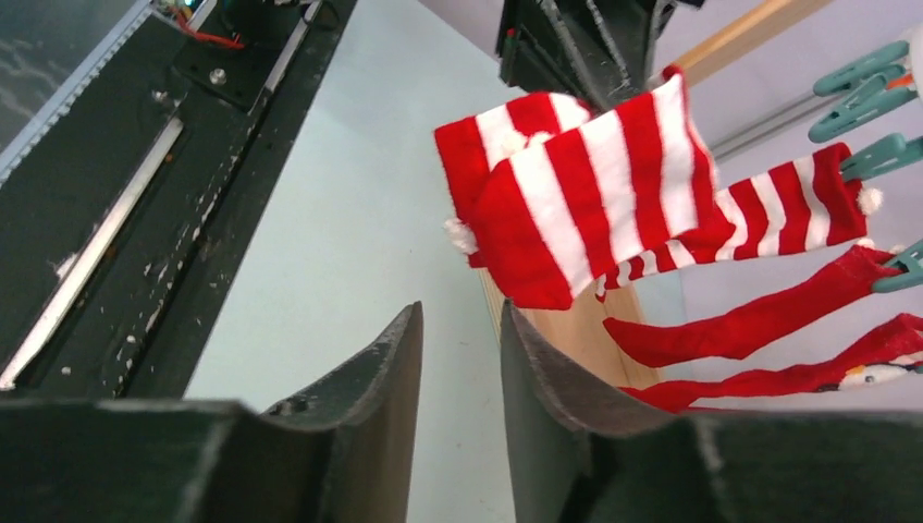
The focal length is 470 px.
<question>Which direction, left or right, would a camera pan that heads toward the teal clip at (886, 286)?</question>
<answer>right</answer>
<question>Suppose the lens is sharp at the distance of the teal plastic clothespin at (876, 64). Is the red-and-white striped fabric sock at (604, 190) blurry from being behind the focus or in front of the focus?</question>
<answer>in front of the focus</answer>
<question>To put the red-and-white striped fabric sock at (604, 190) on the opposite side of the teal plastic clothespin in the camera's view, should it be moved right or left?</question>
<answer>right</answer>
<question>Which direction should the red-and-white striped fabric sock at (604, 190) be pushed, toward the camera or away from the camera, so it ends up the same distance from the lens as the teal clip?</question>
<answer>away from the camera</answer>
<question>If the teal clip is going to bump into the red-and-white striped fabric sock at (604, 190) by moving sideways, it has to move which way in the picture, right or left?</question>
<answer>left</answer>
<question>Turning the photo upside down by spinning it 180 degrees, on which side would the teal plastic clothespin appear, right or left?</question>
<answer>left</answer>
